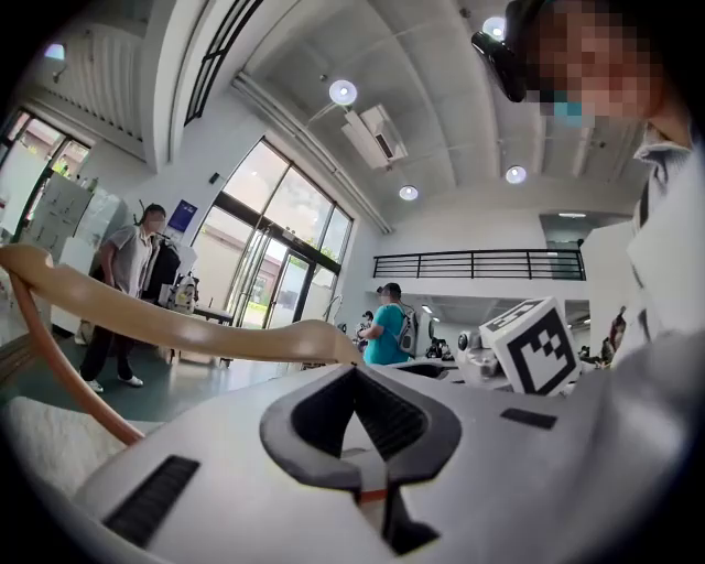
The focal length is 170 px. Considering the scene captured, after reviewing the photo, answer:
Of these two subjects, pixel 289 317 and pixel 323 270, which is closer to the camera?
pixel 289 317

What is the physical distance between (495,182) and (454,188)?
4.673 feet

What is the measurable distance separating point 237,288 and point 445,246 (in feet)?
17.693

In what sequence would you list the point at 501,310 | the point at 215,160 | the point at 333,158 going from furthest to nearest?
the point at 501,310 > the point at 333,158 > the point at 215,160

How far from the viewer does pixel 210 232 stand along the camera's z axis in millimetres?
2396

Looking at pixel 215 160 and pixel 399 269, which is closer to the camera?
pixel 215 160

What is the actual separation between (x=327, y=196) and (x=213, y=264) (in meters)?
3.503

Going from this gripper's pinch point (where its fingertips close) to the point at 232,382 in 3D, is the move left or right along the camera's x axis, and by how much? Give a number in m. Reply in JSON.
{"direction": "left", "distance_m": 1.597}

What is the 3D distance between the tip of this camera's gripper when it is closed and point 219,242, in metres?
3.514

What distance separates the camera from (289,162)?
350.4 centimetres

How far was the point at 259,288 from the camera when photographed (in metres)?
3.189

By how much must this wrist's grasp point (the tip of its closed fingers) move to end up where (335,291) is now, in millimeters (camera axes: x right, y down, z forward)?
(-488, 228, 4652)

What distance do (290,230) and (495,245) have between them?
5.355 metres

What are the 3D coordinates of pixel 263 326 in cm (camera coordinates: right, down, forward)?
(-185.7, 95.0, 320.8)

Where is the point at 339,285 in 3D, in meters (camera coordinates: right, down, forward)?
(-0.351, 0.122, 4.731)

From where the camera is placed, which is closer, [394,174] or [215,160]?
[215,160]

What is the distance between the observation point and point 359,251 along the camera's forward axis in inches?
206.56

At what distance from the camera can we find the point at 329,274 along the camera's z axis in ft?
15.407

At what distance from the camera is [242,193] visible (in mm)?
2764

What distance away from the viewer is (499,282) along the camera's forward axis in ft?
11.211

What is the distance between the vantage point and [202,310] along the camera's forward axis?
1.982 meters

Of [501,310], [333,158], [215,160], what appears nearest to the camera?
[215,160]

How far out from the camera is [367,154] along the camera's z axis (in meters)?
3.628

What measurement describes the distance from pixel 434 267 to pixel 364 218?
9.077 feet

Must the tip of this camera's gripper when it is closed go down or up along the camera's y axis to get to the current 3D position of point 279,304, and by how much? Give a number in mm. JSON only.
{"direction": "down", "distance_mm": 459}

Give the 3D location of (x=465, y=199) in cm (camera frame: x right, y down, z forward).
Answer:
(369.1, -266.9, 449.9)

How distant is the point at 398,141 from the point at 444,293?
4.029 m
